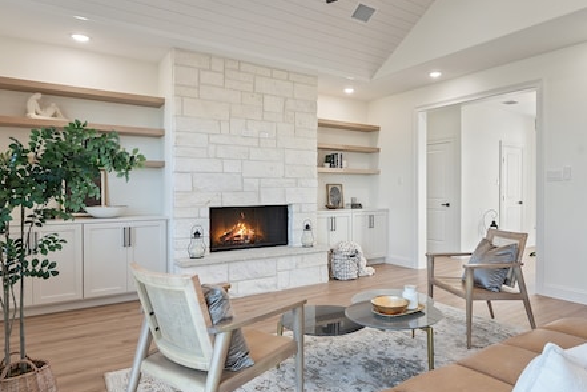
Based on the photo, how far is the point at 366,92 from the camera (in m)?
6.23

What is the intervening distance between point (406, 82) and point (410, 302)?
3.78 metres

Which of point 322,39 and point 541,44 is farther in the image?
point 322,39

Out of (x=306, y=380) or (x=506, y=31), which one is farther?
(x=506, y=31)

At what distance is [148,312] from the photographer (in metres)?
1.94

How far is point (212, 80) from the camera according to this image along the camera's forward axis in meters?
4.73

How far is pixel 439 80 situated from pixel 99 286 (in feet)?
15.7

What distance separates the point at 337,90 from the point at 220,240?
284 centimetres

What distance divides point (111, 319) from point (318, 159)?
364 centimetres

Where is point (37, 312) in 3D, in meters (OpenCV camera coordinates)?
(-2.39, 1.10, 4.19)

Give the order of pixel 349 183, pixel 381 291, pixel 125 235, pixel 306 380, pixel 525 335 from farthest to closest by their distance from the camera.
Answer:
pixel 349 183, pixel 125 235, pixel 381 291, pixel 306 380, pixel 525 335

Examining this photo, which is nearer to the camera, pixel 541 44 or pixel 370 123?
pixel 541 44

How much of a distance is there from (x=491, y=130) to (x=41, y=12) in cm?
672

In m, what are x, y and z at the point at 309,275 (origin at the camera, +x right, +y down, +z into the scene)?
(0.22, 0.98, 5.07)

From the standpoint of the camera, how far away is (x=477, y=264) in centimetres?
296

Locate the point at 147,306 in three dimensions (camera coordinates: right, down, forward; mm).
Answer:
(-653, 498, 1949)

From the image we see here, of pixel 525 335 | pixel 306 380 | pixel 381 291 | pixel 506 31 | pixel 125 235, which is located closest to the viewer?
pixel 525 335

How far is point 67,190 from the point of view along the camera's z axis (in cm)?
217

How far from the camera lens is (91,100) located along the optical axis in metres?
4.80

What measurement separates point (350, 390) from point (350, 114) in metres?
5.04

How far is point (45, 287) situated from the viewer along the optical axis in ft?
13.5

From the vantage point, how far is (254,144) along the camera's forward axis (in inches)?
197

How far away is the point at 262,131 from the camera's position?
505cm
